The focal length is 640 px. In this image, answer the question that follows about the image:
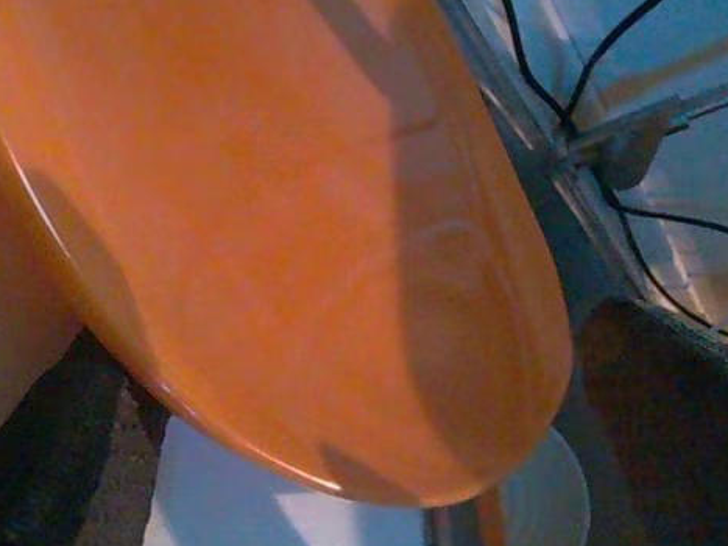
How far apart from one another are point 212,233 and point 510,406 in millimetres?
99

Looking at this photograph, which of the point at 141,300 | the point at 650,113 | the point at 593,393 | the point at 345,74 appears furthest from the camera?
the point at 650,113

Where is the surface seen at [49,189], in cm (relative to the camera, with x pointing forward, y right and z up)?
(7.0, -3.6, 0.9)

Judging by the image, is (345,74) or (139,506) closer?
(139,506)

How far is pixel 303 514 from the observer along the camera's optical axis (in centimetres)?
13.7

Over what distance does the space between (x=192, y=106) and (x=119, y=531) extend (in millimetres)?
78

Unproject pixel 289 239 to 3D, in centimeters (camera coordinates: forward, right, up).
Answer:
(12.9, -1.5, 0.7)

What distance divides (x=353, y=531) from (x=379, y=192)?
87 millimetres

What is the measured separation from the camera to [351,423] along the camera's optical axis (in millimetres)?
113

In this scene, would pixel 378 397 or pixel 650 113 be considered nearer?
pixel 378 397

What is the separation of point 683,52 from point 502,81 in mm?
157

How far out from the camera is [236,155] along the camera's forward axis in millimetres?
125

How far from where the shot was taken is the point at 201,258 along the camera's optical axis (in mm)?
100

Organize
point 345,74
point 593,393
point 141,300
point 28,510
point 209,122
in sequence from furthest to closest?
point 345,74 > point 209,122 > point 593,393 > point 141,300 > point 28,510

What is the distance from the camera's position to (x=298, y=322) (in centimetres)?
11.8

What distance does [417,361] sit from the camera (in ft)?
0.483

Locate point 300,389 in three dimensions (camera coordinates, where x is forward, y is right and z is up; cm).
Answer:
(10.6, -1.1, -2.0)

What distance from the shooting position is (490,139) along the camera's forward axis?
23.5cm

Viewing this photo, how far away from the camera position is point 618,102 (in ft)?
1.556

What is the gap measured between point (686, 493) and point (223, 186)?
0.086 m

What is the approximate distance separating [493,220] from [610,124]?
27.5cm

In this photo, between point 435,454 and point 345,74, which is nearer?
point 435,454

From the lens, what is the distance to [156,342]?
0.077 meters
